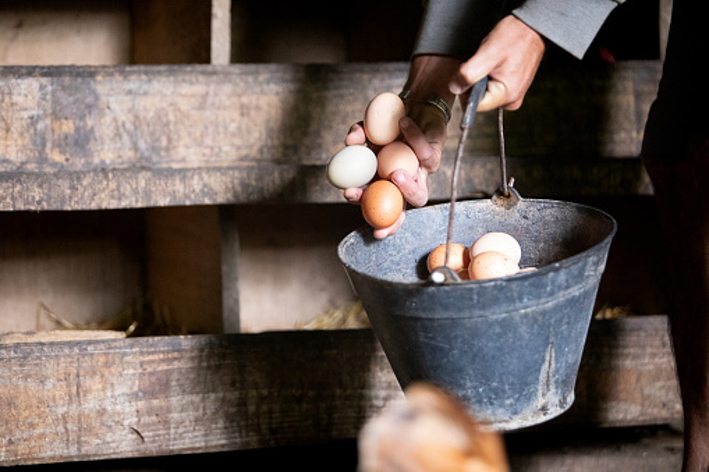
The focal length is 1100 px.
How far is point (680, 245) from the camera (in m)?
1.295
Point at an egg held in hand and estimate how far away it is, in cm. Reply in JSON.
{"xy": [383, 119], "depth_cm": 123.1}
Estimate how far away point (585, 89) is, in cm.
153.3
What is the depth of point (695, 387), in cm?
128.4
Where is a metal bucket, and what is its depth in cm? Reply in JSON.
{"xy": [488, 316], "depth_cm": 104.0}
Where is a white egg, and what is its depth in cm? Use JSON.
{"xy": [351, 167], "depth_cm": 121.0}
